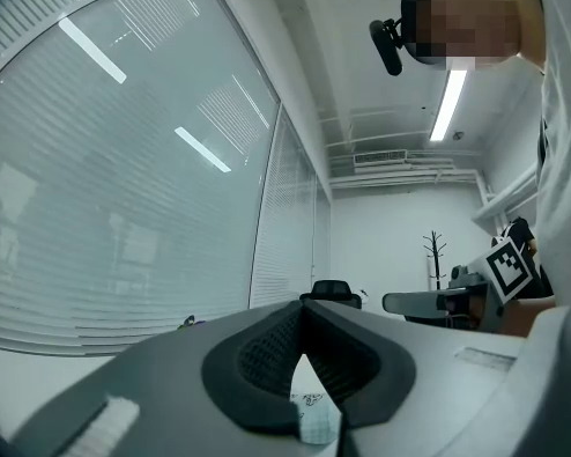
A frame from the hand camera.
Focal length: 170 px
| estimated 3D distance, the point at [302, 148] to the point at [246, 86] | 0.96 m |
| camera range gap the point at [385, 242] over the point at [246, 86] | 1.83 m |
| range to the point at [377, 104] | 1.94 m |
| the point at [302, 148] or the point at [450, 185] farther away | The point at [450, 185] |
| closer one (the point at [460, 162], the point at [236, 176]) | The point at [236, 176] |
| direct distance the point at [450, 185]–the point at [377, 104] | 2.14 m |
